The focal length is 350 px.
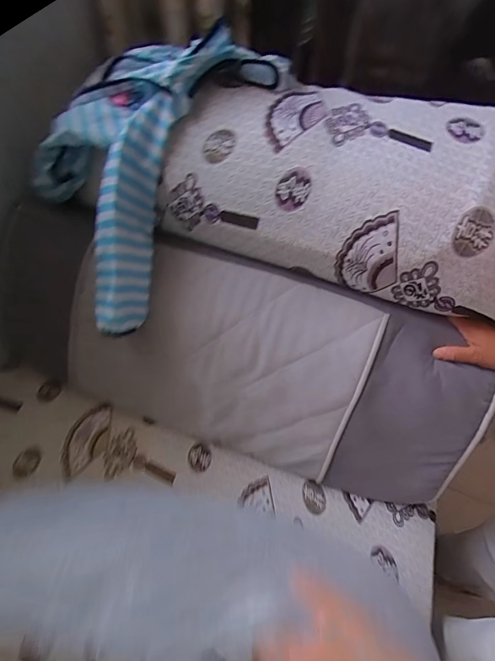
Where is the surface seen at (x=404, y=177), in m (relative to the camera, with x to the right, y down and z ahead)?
(0.204, -0.197, 0.448)

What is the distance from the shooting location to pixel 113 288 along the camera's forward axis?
522mm

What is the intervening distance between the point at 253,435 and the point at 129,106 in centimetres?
57.6

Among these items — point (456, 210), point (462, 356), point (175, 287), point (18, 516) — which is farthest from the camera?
point (175, 287)

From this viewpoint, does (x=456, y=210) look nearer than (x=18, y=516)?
No

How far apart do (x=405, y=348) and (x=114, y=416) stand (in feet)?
1.835

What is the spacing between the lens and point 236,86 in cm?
55.5

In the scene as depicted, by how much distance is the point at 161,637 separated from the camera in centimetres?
28.1

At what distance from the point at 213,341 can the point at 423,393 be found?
0.337m

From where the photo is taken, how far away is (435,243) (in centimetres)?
44.0

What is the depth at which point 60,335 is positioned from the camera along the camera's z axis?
79.1cm

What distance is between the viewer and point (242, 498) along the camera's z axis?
2.061ft

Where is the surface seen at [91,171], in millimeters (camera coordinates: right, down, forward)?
(-267, -271, 591)

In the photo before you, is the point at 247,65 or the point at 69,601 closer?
the point at 69,601

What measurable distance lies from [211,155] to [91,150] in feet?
0.627

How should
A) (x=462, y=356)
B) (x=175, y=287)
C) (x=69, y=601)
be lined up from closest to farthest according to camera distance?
(x=69, y=601), (x=462, y=356), (x=175, y=287)

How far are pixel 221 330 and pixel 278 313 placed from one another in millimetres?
101

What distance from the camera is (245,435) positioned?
646mm

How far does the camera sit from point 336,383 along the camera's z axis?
1.809ft

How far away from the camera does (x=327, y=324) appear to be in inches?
21.49

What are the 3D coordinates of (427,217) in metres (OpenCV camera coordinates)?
(0.227, -0.143, 0.437)

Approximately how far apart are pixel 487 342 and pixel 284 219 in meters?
0.337

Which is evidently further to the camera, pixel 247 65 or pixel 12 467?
pixel 12 467
